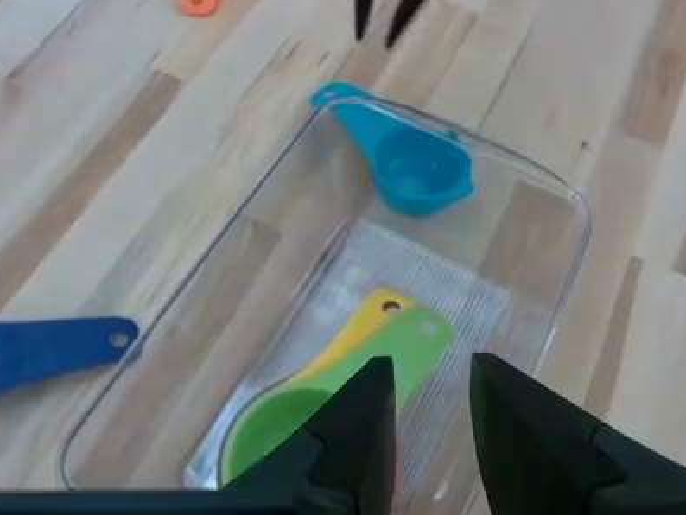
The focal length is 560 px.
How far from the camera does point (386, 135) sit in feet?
1.257

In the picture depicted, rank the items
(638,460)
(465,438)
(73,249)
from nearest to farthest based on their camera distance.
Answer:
(638,460)
(465,438)
(73,249)

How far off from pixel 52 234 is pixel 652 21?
1.675ft

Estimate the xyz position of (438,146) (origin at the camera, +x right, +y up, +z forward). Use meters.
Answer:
(0.066, 0.077, 0.389)

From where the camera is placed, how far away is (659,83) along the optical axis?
0.442 metres

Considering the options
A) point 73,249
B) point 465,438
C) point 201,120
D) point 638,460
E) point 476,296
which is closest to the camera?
point 638,460

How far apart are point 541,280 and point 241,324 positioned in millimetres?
200

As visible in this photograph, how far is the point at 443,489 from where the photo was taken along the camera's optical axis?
1.021 ft

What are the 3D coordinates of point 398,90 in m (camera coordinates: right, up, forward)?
(0.044, 0.132, 0.447)

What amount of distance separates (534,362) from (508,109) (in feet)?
0.668

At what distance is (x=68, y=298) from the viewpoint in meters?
0.376

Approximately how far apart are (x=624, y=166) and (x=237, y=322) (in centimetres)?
30.1

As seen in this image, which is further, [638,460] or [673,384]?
[673,384]

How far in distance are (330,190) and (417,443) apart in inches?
7.27

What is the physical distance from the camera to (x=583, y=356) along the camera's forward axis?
0.343 meters

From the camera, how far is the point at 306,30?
1.577ft

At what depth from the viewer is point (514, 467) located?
0.077 metres

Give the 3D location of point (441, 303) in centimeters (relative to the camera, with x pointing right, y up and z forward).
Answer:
(6.5, -3.0, 36.2)

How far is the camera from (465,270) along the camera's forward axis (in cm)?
37.3

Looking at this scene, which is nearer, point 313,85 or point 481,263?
point 481,263

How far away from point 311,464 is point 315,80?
0.424 meters

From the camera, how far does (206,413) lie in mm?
338
